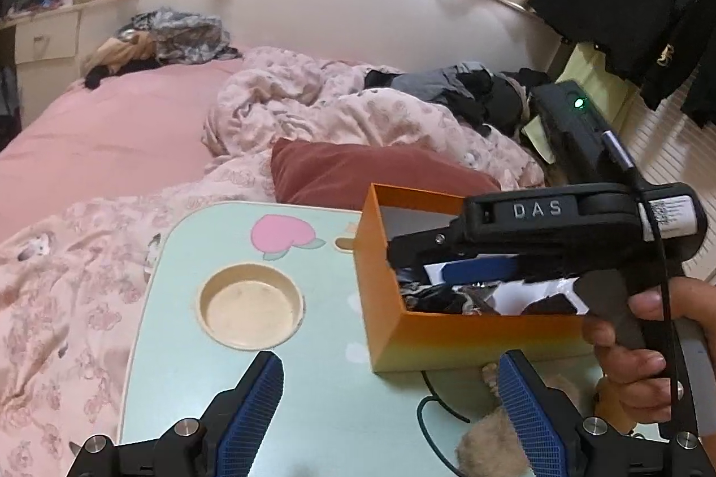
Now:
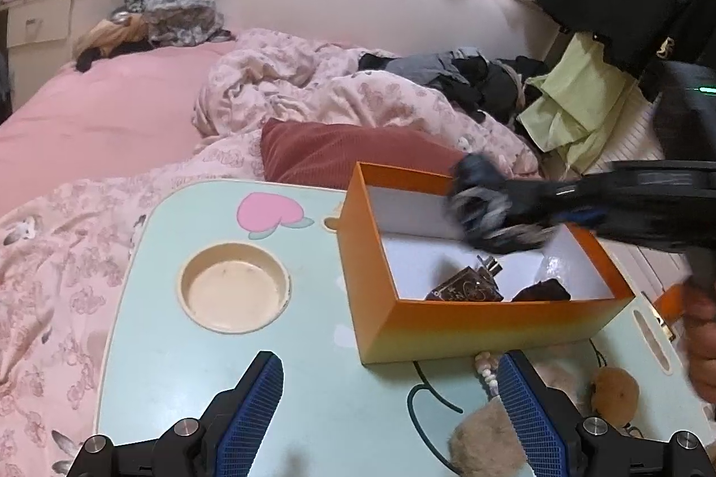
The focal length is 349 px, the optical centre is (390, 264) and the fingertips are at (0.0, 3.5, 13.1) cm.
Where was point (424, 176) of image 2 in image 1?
[438, 196]
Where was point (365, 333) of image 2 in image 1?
[375, 346]
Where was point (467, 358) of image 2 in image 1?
[474, 369]
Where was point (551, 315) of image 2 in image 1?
[558, 328]
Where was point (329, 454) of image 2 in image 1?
[340, 463]
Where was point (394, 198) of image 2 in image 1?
[407, 217]
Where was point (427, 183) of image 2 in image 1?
[441, 203]
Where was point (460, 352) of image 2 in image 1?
[467, 363]
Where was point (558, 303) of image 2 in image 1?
[564, 317]
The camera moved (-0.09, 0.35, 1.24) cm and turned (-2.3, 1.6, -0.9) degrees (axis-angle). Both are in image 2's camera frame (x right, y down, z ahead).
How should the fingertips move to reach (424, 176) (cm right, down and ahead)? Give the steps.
Match in image 1: (438, 196)
Lens distortion: small
Without the rotation = (438, 196) rotated by (2.3, -1.6, 0.9) degrees = (430, 182)
Disparity in x = 430 − 424 = 6 px, too small to triangulate
Estimated depth ≈ 26.7 cm
Right of the camera ≈ 2.7 cm
Down from the camera ≈ -6.9 cm
From the fingertips = (right, down, depth) − fingertips = (2.7, -6.9, 26.7) − (0.0, 3.5, 13.1) = (2.7, -10.4, 13.6) cm
Between the fingers? no
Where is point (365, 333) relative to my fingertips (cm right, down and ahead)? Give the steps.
Match in image 1: (375, 346)
Lens distortion: small
Without the rotation = (375, 346) rotated by (2.3, -1.6, 0.9) degrees = (364, 331)
Disparity in y = 331 − 333 = -2 px, too small to triangulate
Estimated depth ≈ 20.6 cm
Right of the camera = (x − centre x) × depth / focal length = (365 − 390) × 20.6 / 349 = -1.5 cm
Down from the camera = (y − centre y) × depth / focal length = (333 − 264) × 20.6 / 349 = 4.1 cm
From the fingertips = (right, down, depth) − fingertips = (-1.5, 4.1, 20.6) − (0.0, 3.5, 13.1) = (-1.5, 0.6, 7.5) cm
Between the fingers? no
